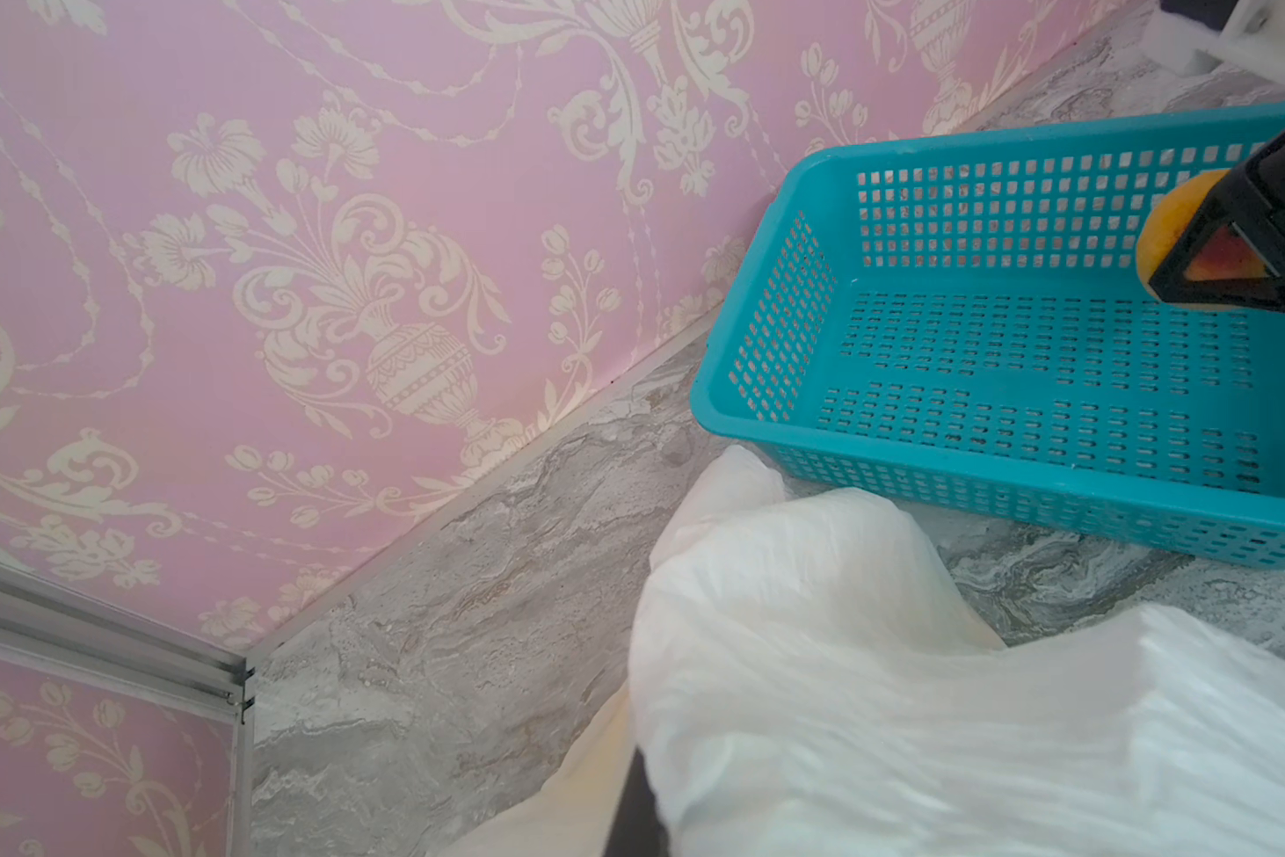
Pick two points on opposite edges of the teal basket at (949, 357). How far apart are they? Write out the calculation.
Real span ~ 25.4 cm
Edge pixels: (1109, 121), (1109, 536)
Apparent span = 536 - 121 = 415 px
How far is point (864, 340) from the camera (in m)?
0.496
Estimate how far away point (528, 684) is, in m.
0.426
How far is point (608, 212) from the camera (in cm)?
50.4
